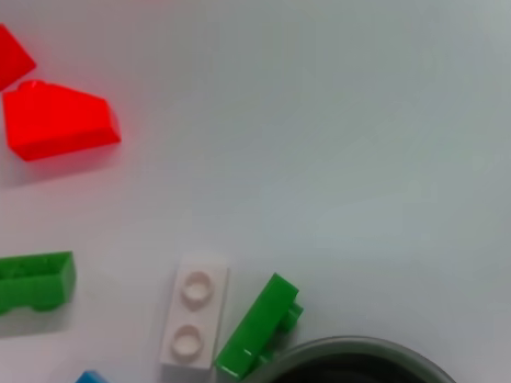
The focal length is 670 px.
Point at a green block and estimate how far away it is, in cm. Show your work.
Position in the image: (257, 324)
Edges: (231, 376), (293, 285)
Size in pixels = √((293 − 231)² + (376 − 285)²) = 110 px
Physical size ≈ 3.2 cm
Depth = focal length × physical size ÷ size in pixels = 670 × 3.2 ÷ 110 = 19.5 cm
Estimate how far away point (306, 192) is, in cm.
22.7
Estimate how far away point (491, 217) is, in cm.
22.9
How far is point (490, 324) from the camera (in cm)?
21.8
